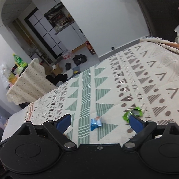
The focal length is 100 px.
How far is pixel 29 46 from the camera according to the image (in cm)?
268.9

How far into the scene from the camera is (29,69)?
2.958 feet

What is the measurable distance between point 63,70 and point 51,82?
76.5cm

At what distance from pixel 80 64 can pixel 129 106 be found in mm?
1694

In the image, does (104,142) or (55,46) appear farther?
(55,46)

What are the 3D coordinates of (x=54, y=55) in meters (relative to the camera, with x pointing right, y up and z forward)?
(-1.208, 1.139, 3.257)

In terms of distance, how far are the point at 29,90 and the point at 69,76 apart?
980 millimetres

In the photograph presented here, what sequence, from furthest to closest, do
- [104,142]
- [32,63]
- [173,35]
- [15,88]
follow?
[32,63] > [15,88] > [173,35] > [104,142]

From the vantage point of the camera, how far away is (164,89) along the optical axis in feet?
0.86

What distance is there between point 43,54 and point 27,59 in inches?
58.78

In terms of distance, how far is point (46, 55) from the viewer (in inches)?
120.59

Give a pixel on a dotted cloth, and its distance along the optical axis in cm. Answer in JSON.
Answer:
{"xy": [31, 85], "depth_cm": 91.6}

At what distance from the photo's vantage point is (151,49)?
39.2 centimetres

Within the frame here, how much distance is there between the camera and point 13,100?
2.857 feet

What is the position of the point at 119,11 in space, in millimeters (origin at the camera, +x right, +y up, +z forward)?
(372, 1059, 1051)

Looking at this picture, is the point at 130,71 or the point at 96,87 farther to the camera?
the point at 96,87

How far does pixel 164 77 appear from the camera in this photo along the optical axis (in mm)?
284

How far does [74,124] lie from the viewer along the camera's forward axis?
0.40m
